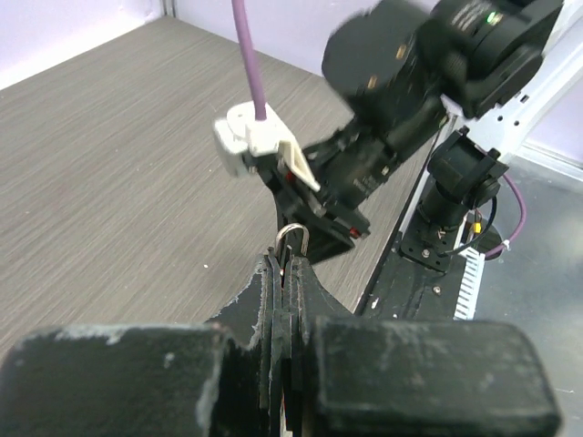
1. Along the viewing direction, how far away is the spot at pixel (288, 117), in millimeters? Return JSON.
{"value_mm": 682}
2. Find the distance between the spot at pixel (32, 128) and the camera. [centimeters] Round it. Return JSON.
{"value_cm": 57}
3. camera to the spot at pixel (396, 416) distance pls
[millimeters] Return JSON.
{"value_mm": 30}
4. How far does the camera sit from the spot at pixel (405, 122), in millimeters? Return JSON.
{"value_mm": 250}
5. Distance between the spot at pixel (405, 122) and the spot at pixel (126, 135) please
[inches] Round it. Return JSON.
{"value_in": 20}
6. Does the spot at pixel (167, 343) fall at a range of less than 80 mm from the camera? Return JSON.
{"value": true}
